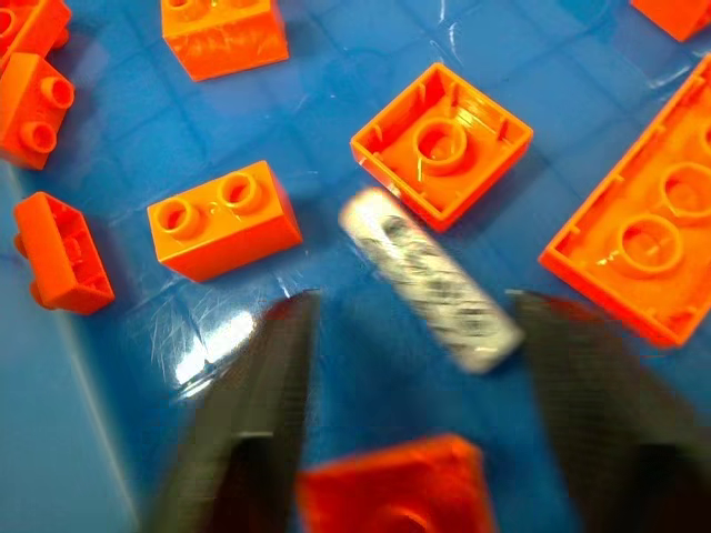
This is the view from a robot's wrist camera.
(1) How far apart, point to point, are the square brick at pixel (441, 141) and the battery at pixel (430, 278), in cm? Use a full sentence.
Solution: In the real scene, the square brick at pixel (441, 141) and the battery at pixel (430, 278) are separated by 4.1 centimeters, point to point.
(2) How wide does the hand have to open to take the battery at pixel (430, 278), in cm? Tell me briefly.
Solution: The battery at pixel (430, 278) is roughly 1.5 centimeters across.
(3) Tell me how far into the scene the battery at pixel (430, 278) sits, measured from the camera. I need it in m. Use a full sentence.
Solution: The camera is separated from the battery at pixel (430, 278) by 0.101 meters.
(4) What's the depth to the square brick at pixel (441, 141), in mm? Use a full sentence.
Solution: Along the camera's viewing axis, the square brick at pixel (441, 141) is 119 millimeters out.
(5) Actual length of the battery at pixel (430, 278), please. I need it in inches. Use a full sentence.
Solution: The overall length of the battery at pixel (430, 278) works out to 2.1 inches.
